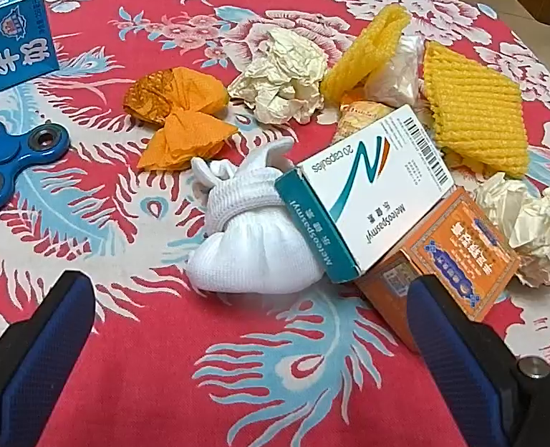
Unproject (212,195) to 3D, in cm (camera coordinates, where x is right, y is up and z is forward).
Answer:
(-2.6, 1.2, 18.3)

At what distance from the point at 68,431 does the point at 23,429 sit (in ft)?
0.331

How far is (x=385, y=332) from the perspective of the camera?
0.634ft

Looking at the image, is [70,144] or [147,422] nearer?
[147,422]

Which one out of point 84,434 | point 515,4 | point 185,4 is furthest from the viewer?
point 515,4

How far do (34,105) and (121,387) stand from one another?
0.195 metres

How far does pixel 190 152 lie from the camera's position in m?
0.228

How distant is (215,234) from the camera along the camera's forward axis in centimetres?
17.7

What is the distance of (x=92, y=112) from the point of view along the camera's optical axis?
0.839ft

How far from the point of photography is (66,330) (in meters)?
0.096

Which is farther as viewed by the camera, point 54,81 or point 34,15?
point 54,81

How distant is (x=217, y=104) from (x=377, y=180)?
11.3 cm

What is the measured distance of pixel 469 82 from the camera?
0.850ft

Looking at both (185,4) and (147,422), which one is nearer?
(147,422)

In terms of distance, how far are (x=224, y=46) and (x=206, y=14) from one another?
55mm

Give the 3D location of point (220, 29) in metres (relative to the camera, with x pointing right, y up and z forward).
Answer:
(-0.043, 0.154, 0.326)

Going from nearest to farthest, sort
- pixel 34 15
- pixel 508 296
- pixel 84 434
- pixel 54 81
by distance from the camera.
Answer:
pixel 84 434, pixel 508 296, pixel 34 15, pixel 54 81

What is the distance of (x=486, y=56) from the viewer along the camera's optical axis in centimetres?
34.9

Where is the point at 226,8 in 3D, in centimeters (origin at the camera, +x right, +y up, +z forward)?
(-4.1, 18.6, 35.0)

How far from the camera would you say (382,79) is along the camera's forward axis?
0.265 metres

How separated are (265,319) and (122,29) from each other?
0.859 feet

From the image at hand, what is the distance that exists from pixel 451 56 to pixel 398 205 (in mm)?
146

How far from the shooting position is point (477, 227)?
170mm
